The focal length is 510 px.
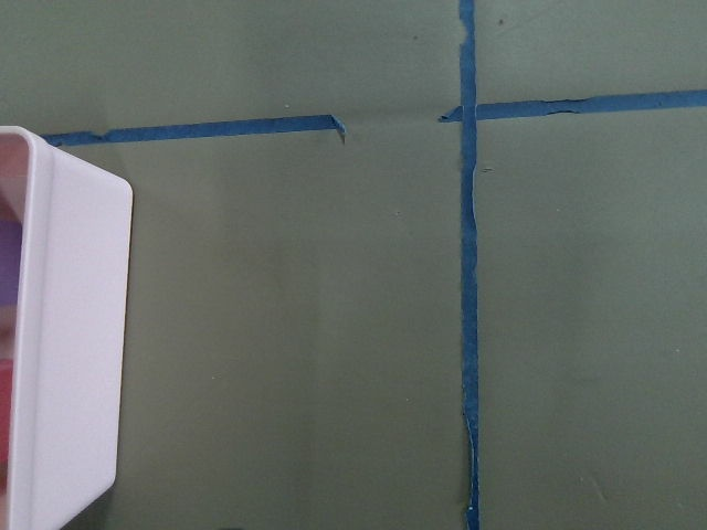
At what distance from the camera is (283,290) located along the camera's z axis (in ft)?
1.15

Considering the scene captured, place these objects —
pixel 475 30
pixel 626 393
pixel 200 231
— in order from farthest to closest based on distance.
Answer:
pixel 200 231 > pixel 475 30 > pixel 626 393

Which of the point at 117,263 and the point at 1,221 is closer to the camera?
the point at 117,263

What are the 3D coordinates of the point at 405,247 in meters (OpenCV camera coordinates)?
(0.034, -0.010, 0.335)

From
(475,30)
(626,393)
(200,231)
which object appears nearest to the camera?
(626,393)

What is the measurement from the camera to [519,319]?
12.70 inches

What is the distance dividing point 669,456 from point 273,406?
24.9 centimetres

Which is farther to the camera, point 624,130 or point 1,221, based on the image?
point 1,221

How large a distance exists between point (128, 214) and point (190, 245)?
0.161 feet

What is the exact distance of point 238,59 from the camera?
1.177 ft

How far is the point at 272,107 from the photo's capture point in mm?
353

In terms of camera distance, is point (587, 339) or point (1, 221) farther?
point (1, 221)

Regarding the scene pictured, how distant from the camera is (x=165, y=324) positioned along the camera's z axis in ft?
1.19

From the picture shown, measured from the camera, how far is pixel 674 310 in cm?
30.7

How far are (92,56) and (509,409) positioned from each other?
38.6 cm

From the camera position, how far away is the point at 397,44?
1.114ft

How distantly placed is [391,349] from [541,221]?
12.6 cm

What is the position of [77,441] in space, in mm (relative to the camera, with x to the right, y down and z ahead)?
(-173, 111, 318)

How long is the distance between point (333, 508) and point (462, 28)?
12.90 inches

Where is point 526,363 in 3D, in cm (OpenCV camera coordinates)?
(10.8, 6.3, 32.1)

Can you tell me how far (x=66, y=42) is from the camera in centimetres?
38.2

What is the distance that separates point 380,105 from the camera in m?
0.34

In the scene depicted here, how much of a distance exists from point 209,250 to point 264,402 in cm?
11.2
